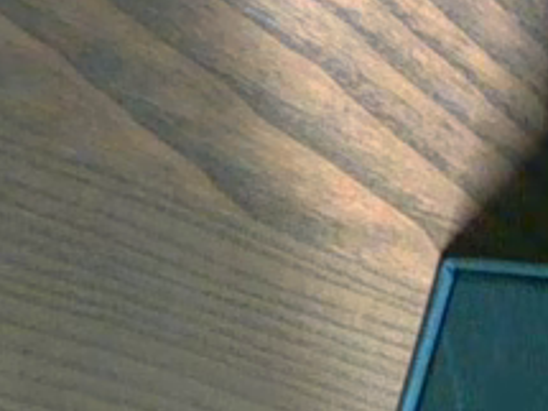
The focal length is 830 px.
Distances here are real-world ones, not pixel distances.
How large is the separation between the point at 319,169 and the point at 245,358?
46mm

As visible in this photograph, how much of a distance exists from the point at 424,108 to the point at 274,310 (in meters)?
0.064

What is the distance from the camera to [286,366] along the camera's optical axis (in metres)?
0.190

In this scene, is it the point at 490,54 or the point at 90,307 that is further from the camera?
the point at 490,54

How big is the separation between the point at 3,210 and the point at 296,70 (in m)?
0.073

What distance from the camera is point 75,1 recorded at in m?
0.156

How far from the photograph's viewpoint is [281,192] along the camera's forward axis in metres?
0.187

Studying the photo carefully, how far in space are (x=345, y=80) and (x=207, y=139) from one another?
4.0 cm

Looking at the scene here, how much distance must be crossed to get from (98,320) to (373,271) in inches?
2.90

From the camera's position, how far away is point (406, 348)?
21.3 cm

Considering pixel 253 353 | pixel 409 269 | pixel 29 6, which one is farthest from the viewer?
pixel 409 269

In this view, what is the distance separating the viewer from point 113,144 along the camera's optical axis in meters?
0.161

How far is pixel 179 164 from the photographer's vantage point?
0.559 feet

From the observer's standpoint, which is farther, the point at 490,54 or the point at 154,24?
the point at 490,54

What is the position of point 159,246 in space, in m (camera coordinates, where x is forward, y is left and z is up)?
(0.169, 0.024, -0.008)

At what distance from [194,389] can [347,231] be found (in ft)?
0.174

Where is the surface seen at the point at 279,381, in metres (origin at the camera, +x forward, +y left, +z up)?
(0.189, -0.001, -0.040)

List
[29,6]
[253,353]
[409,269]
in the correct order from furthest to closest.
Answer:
[409,269] → [253,353] → [29,6]

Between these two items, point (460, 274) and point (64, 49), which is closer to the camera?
point (64, 49)

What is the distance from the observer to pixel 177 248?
171 millimetres

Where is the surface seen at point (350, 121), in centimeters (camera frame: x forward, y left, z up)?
(19.8, -1.7, 1.9)

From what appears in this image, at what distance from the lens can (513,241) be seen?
0.776 feet

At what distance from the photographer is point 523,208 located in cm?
23.8
